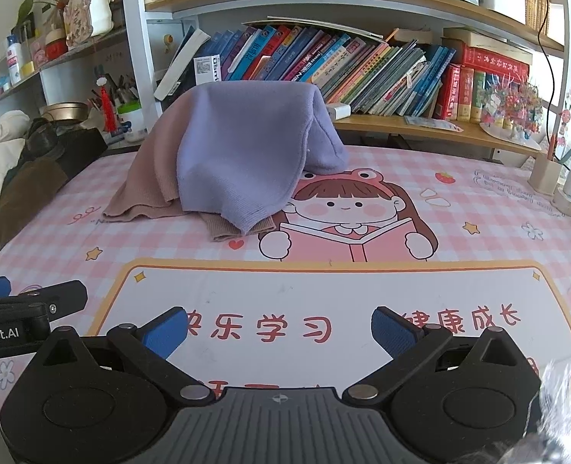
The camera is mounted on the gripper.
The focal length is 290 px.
* **depth at the spot at <130, 347>:** 0.07 meters
* **depth order the spot at <460, 61> vs the spot at <287, 156> - farther:** the spot at <460, 61>
* **greater camera distance (the spot at <498, 76>, the spot at <279, 202>):** the spot at <498, 76>
* **true distance the spot at <206, 131> to the spot at <498, 76>:** 0.65 meters
* **the spot at <68, 260> camera range:** 0.29 meters
* **camera range to the spot at <206, 131>:** 0.36 meters
